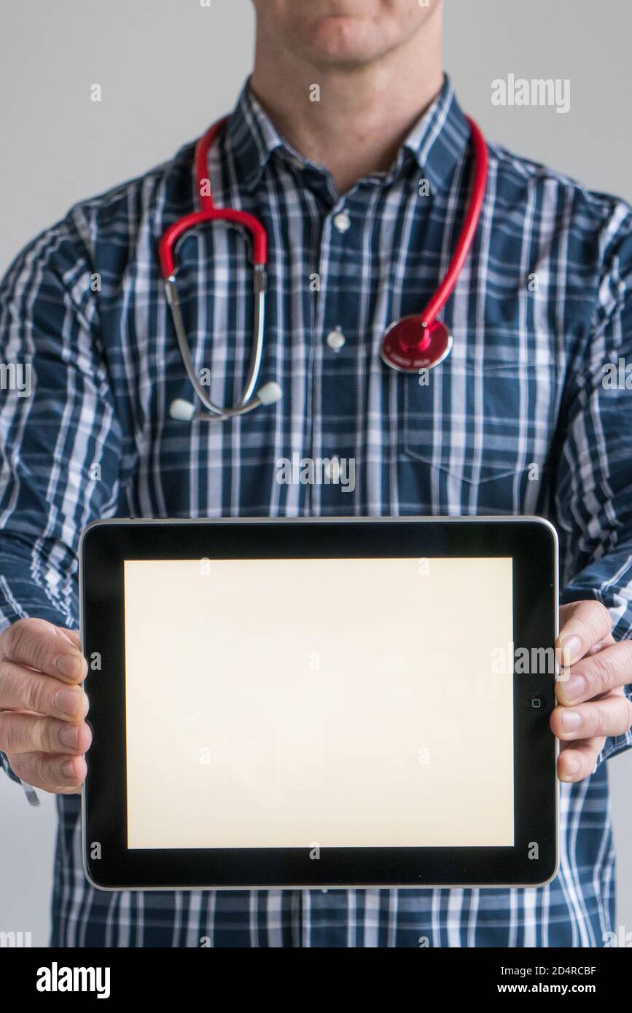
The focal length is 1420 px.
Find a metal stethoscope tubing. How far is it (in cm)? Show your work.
Pixel: (254, 368)
Opposite edges: (220, 420), (256, 264)
Size in the image = sqrt((256 - 220)^2 + (420 - 264)^2) = 160 px
Actual size: about 9.9 cm
Depth = focal length * actual size / size in the image = 1420 * 9.9 / 160 = 87.9 cm
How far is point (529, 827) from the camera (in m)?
0.706
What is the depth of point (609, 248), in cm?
89.1
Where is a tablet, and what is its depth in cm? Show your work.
Pixel: (319, 703)
Opposite edges: (92, 703), (554, 703)
Size in the image = 554 - 92 = 462 px
Actual size: about 22.9 cm
Depth = focal length * actual size / size in the image = 1420 * 22.9 / 462 = 70.4 cm
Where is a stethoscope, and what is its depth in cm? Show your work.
Pixel: (399, 335)
Opposite edges: (171, 308), (460, 272)
Size in the image = sqrt((460 - 171)^2 + (308 - 272)^2) = 291 px
Actual size: about 18.0 cm
Depth = focal length * actual size / size in the image = 1420 * 18.0 / 291 = 87.8 cm
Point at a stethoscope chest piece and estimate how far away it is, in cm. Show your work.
Pixel: (415, 345)
Opposite edges: (382, 350), (450, 338)
Size in the image = sqrt((450 - 382)^2 + (350 - 338)^2) = 69 px
Actual size: about 4.3 cm
Depth = focal length * actual size / size in the image = 1420 * 4.3 / 69 = 88.5 cm
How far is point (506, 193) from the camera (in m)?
0.917
